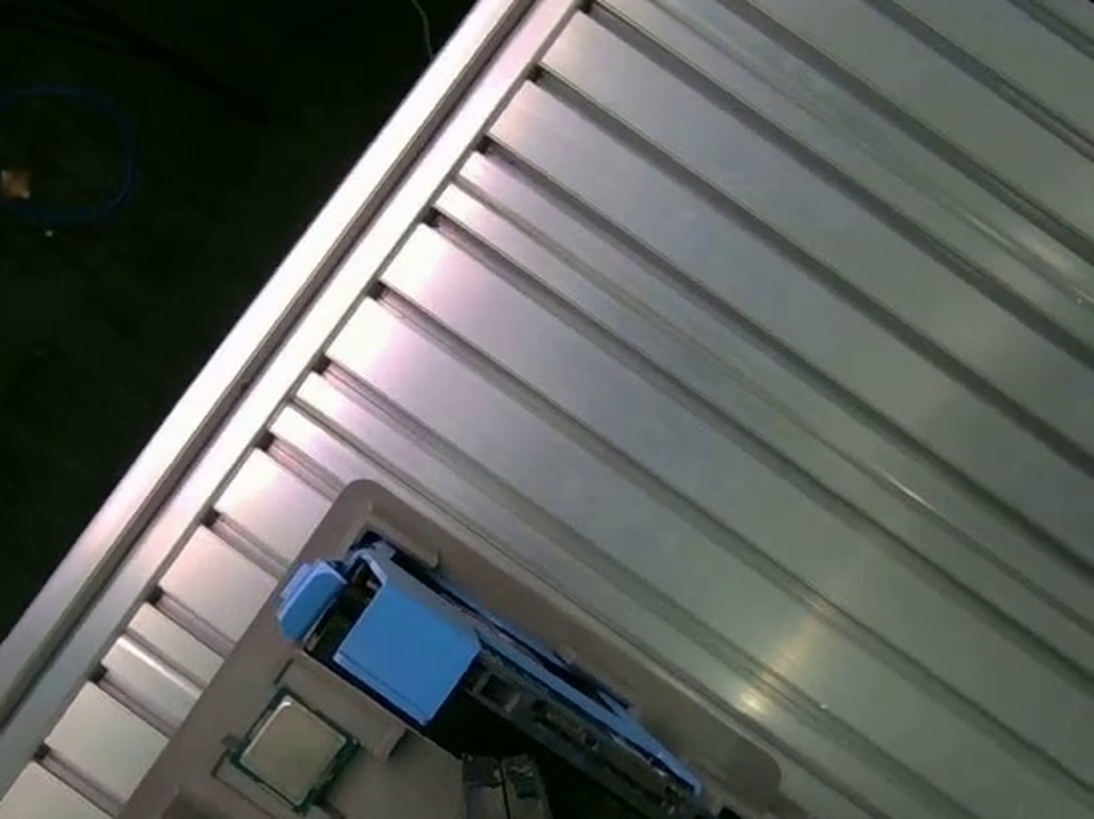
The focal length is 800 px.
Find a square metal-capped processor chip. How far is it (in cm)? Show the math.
Location: (294, 753)
Endpoints: (257, 726), (333, 779)
Size in pixels = sqrt((333 - 257)^2 + (779 - 726)^2) = 93 px
Physical size ≈ 3.6 cm
Depth = focal length * physical size / size in pixels = 800 * 3.6 / 93 = 31.0 cm
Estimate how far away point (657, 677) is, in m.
0.329
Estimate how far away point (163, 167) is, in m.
1.186
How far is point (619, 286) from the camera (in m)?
0.343
